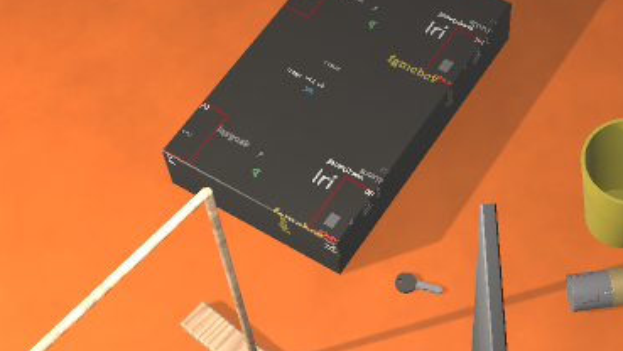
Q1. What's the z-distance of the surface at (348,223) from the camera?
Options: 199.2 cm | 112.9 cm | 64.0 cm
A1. 112.9 cm

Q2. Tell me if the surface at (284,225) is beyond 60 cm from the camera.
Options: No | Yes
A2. Yes

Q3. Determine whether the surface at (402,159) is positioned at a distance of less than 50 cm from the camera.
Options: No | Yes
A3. No

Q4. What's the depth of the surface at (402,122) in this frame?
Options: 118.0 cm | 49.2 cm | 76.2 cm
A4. 118.0 cm

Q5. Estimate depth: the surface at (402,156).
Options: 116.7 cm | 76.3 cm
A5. 116.7 cm

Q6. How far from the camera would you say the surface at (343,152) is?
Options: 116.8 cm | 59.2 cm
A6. 116.8 cm

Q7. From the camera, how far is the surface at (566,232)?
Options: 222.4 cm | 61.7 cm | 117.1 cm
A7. 117.1 cm

